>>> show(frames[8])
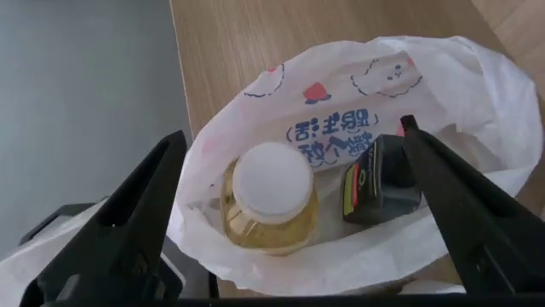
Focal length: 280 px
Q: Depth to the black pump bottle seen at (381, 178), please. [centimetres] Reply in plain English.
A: Its depth is about 20.7 centimetres.
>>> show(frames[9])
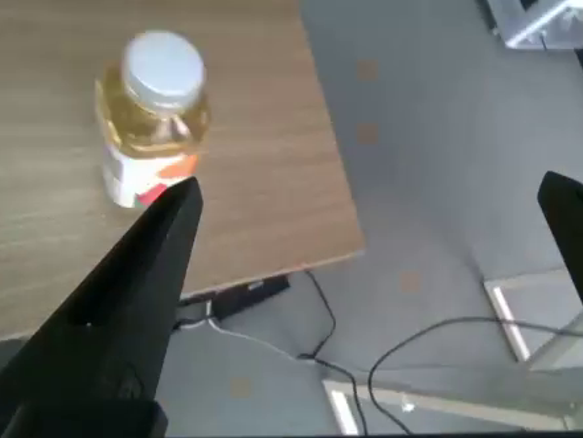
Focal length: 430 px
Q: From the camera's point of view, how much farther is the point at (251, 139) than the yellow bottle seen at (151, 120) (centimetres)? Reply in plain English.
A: Depth difference is 20.3 centimetres.
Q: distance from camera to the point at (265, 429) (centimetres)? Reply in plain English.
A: About 105.9 centimetres from the camera.
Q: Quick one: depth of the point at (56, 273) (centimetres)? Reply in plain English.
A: Close to 35.0 centimetres.
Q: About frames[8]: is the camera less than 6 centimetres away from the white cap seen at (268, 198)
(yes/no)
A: no
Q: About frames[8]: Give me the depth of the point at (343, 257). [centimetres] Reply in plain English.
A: It's 20.3 centimetres away.
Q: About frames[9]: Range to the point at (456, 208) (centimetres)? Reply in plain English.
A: 152.9 centimetres, roughly.
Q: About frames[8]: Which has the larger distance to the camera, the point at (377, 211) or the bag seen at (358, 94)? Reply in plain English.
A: The bag seen at (358, 94) is deeper.
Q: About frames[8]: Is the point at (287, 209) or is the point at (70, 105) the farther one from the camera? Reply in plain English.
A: The point at (70, 105) sits farther back.
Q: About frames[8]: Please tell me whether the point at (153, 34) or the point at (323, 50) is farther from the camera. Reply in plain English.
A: I'd go with the point at (153, 34).
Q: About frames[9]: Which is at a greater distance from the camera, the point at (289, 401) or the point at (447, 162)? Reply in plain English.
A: the point at (447, 162)
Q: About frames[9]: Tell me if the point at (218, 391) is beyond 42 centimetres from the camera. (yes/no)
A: yes
